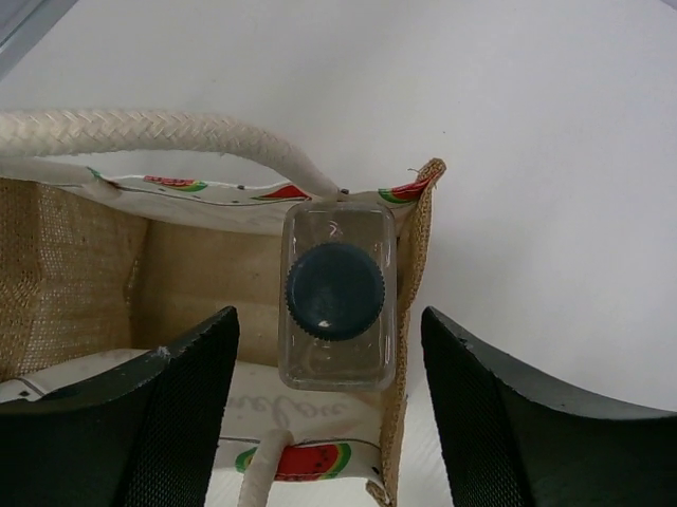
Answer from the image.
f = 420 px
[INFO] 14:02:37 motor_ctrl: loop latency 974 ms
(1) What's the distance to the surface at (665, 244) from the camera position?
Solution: 0.312 m
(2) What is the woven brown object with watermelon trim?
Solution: A burlap-style bag
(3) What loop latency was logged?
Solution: The logged loop latency was 974 ms.
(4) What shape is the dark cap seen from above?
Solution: Round
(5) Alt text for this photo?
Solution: Gripper over a clear bottle and a watermelon-trimmed bag
